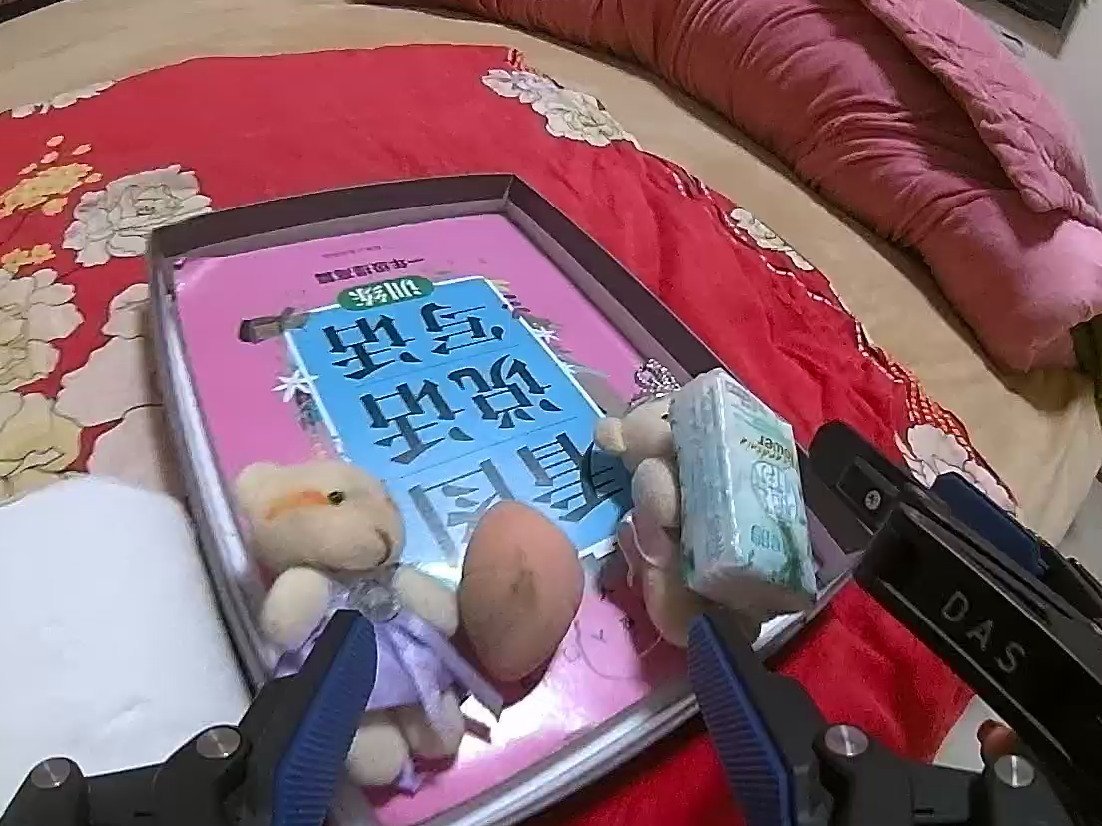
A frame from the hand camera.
<question>Identify whichever of the shallow tray and the white paper roll lies farther from the camera.
A) the white paper roll B) the shallow tray</question>
<answer>B) the shallow tray</answer>
<question>To grasp the brown egg-shaped sponge, what opening width is needed?
A) 0.02 metres B) 0.04 metres</question>
<answer>B) 0.04 metres</answer>
<question>How much distance separates the camera from the purple dress?
A) 0.15 metres B) 0.27 metres</question>
<answer>A) 0.15 metres</answer>
<question>Which is closer to the camera if you compare the rolled pink quilt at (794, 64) and the green tissue pack?
A) the green tissue pack B) the rolled pink quilt</question>
<answer>A) the green tissue pack</answer>
<question>How long does the green tissue pack measure from end to end?
A) 0.09 metres B) 0.05 metres</question>
<answer>A) 0.09 metres</answer>
